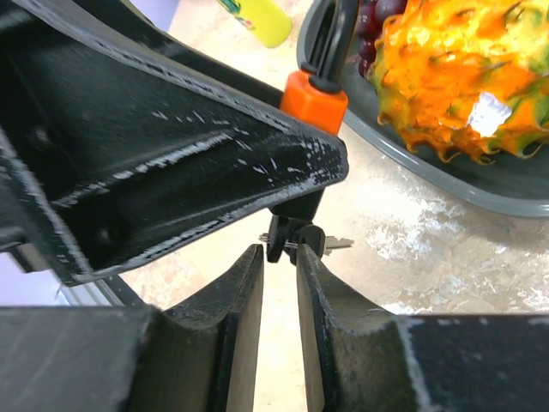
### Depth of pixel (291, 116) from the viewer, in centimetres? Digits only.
9.6

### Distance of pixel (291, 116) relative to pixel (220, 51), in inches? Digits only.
17.0

